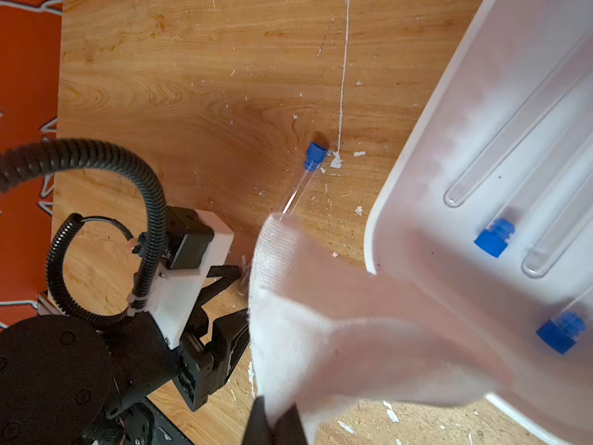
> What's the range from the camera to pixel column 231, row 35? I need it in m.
Approx. 0.344 m
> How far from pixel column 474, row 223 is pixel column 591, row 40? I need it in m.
Approx. 0.111 m
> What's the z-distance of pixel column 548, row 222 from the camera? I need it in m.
Approx. 0.210 m
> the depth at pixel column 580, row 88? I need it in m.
Approx. 0.200 m
